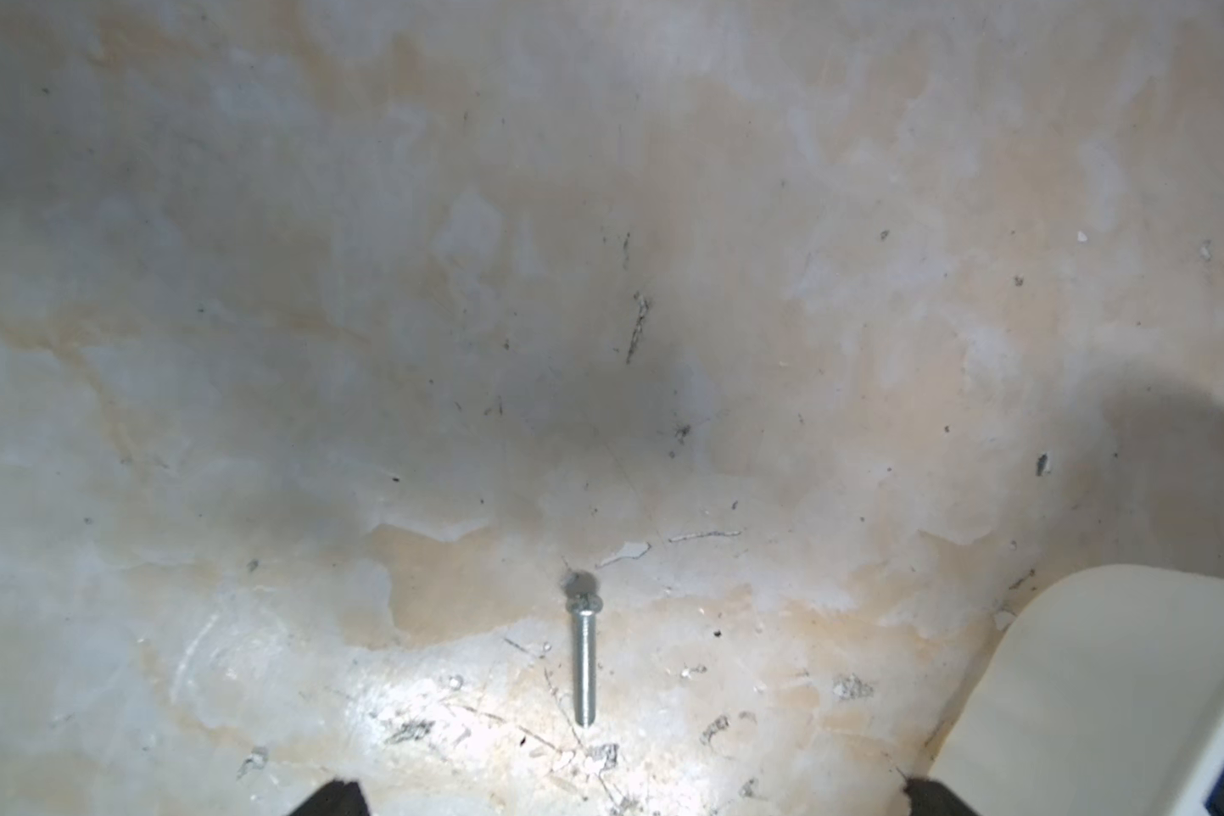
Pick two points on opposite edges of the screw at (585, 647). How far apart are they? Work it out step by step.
Real span: about 3.5 cm
Edge pixels: (585, 593), (585, 726)
Span in the image = 726 - 593 = 133 px
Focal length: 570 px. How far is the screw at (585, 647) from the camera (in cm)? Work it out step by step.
Depth = focal length * real span / span in the image = 570 * 3.5 / 133 = 15.0 cm
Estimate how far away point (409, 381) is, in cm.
13.6
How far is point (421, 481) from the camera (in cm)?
13.9
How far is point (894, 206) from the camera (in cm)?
15.4
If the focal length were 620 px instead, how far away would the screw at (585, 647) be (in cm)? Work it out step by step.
Depth = focal length * real span / span in the image = 620 * 3.5 / 133 = 16.3 cm
